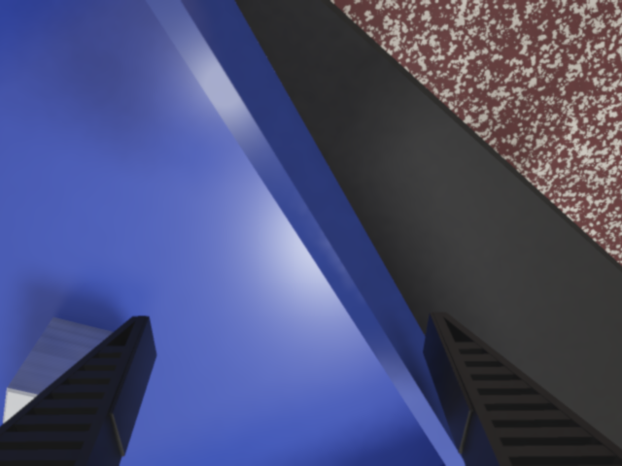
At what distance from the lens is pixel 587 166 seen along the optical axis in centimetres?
90.1

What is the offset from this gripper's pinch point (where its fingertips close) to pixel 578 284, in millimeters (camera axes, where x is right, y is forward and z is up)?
(117, 84, 4)

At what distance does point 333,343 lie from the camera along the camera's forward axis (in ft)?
0.683

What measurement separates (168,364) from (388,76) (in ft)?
0.489

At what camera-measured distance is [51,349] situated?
0.177 metres

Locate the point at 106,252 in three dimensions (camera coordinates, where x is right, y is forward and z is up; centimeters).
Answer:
(-7.9, 18.0, -0.8)

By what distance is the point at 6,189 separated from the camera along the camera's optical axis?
0.542ft

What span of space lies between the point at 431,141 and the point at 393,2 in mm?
663

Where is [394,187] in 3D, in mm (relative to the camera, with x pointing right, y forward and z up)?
(31, 181, 17)

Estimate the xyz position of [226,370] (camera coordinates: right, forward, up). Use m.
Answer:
(-0.038, 0.211, -0.061)

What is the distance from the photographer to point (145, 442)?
0.229 metres

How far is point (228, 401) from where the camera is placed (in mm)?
220

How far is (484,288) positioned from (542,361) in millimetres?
54

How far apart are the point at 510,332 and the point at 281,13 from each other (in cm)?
16.4

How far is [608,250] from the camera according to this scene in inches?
38.98

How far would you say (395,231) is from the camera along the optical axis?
0.189 meters

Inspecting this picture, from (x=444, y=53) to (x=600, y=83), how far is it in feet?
0.896

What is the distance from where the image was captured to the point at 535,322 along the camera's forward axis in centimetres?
21.6
